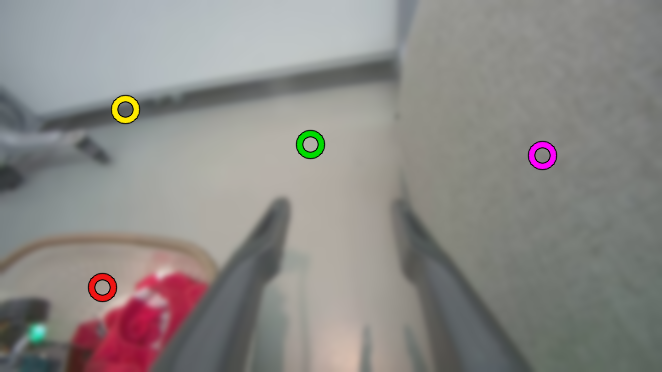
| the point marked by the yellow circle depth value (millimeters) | 711 |
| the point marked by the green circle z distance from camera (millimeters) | 508 |
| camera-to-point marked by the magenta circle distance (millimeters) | 87 |
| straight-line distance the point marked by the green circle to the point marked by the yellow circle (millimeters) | 601 |
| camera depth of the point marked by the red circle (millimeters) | 328 |
